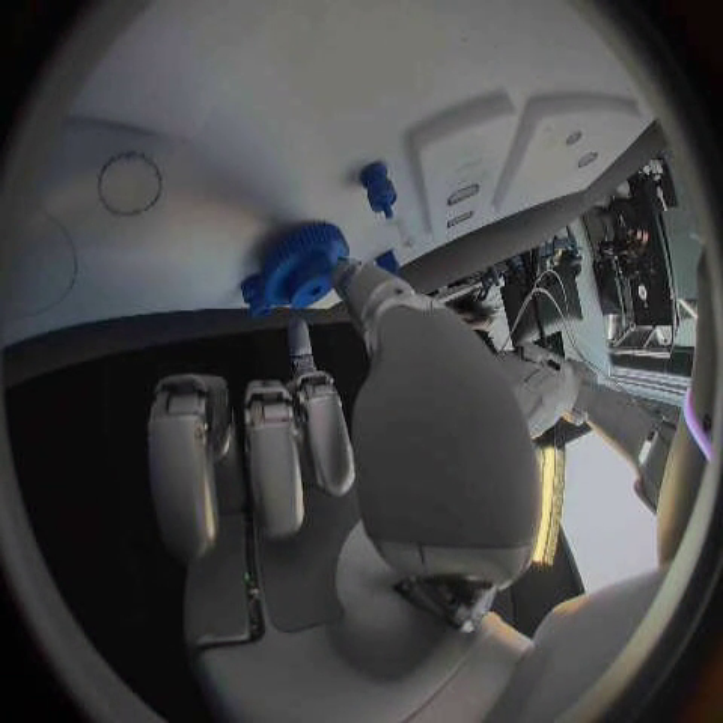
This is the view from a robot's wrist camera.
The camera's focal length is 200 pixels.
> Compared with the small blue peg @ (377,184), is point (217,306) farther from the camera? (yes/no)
Yes.
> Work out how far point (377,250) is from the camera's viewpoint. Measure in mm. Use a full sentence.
Along the camera's viewing axis, point (377,250) is 174 millimetres out.
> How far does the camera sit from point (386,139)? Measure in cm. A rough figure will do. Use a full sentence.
The range from the camera to point (386,139) is 7 centimetres.
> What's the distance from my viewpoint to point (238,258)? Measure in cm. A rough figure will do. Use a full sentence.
The distance from the camera to point (238,258) is 10 centimetres.
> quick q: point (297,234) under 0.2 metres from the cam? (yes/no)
Yes.
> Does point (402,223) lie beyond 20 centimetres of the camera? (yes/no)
No.
